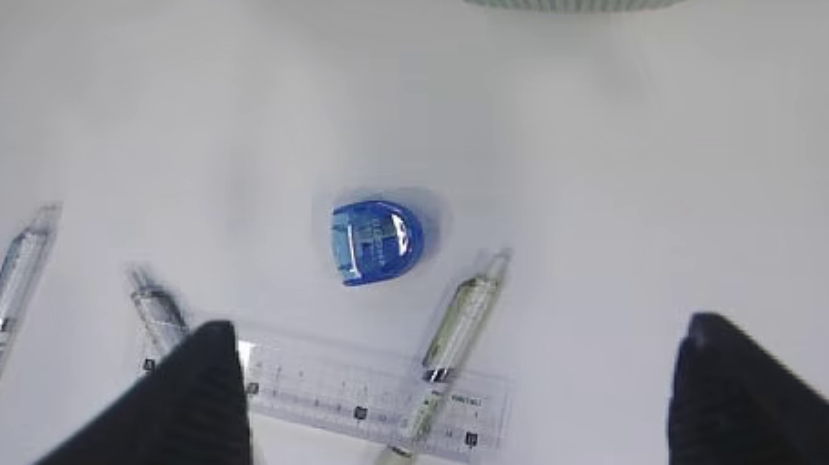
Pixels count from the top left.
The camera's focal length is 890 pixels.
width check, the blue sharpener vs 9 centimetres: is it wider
no
